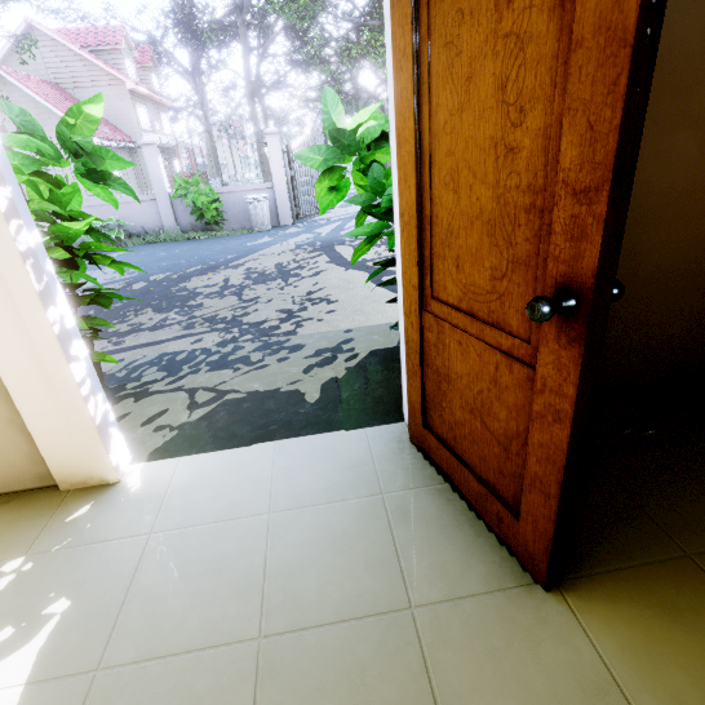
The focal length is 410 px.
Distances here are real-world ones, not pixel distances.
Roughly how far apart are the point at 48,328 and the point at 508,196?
183 cm

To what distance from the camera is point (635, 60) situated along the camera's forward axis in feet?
2.45

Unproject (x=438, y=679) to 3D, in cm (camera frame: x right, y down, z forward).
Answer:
(25, 94, 117)

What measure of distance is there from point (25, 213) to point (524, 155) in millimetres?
1862

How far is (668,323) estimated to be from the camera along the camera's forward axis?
2.15 m

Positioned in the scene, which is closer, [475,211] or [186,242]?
[475,211]

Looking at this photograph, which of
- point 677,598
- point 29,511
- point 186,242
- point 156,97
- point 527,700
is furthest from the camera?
point 156,97

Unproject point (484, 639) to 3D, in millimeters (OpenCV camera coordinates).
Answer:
(408, 880, 1256)

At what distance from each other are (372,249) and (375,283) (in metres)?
2.38

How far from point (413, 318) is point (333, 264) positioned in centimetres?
587

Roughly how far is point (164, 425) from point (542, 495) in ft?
7.00

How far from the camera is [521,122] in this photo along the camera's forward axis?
1.04m

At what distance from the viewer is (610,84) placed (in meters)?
0.79

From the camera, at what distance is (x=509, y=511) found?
4.80 ft

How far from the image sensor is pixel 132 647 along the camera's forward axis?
4.43 feet

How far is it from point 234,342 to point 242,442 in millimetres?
2410

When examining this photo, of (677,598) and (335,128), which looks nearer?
(677,598)

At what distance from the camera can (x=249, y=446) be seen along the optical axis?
2.25m

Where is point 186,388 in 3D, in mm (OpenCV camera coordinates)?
(-1162, 248, 2934)

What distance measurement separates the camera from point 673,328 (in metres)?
2.17

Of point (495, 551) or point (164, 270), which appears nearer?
point (495, 551)

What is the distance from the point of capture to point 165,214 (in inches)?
471

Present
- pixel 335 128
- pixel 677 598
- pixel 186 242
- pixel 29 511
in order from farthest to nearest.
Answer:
pixel 186 242, pixel 335 128, pixel 29 511, pixel 677 598
